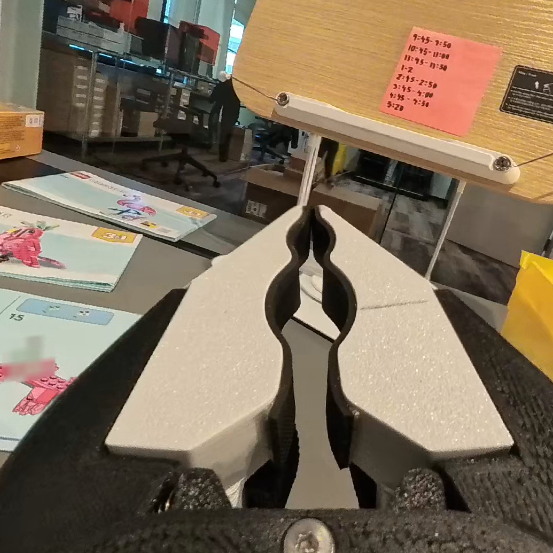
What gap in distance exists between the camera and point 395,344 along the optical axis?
0.082 meters

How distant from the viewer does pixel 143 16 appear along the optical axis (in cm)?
390.0

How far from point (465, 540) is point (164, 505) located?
0.039 meters

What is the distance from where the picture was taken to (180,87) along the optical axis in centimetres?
463.7

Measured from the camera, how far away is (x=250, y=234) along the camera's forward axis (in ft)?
1.786

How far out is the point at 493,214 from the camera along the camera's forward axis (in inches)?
154.09

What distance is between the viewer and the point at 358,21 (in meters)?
0.364

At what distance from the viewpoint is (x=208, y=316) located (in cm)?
9.2

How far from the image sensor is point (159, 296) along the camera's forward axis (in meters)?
0.345

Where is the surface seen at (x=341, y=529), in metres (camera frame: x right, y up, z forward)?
(0.008, -0.030, 0.053)

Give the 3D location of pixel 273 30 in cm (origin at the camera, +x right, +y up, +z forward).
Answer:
(-0.1, 23.5, 39.3)

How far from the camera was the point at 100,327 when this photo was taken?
0.290 metres

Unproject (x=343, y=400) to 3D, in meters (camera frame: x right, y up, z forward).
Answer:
(0.012, -0.020, 0.073)
